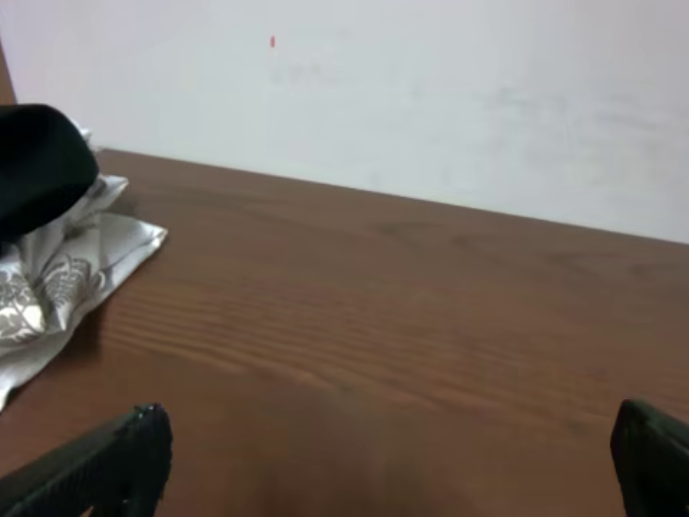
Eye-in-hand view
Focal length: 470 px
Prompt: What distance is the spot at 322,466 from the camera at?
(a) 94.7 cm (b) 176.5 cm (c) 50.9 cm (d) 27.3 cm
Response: (d)

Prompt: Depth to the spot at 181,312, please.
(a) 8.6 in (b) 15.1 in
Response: (b)

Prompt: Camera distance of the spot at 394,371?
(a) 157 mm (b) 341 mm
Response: (b)

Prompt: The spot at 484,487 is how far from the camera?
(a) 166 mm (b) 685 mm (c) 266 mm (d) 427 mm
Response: (c)

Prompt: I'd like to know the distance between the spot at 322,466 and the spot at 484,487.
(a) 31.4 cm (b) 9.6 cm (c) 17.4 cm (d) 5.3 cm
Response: (b)

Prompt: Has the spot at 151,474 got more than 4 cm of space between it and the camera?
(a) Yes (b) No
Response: (a)

